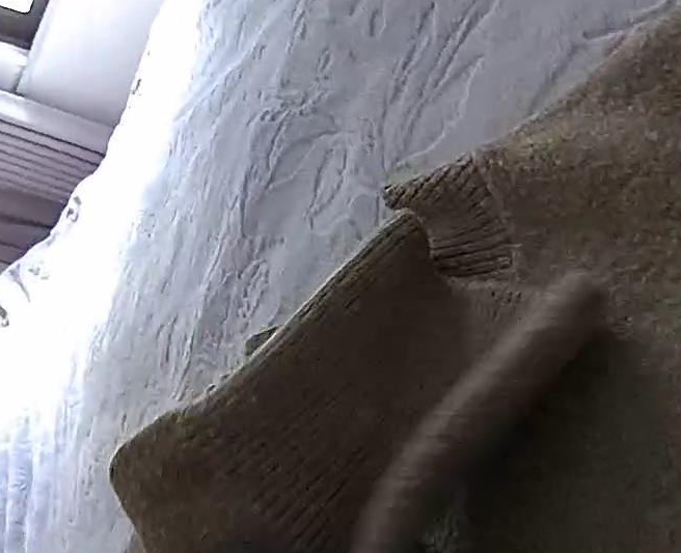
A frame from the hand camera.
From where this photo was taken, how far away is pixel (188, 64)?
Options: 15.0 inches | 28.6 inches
28.6 inches
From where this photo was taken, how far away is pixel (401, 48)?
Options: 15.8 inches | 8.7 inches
8.7 inches
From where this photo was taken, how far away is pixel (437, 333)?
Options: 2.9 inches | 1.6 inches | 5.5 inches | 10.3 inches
5.5 inches
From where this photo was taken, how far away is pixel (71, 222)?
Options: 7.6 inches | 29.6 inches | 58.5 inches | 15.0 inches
58.5 inches
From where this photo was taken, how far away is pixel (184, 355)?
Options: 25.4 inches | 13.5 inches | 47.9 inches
13.5 inches
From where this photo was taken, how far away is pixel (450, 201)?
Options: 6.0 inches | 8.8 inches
6.0 inches
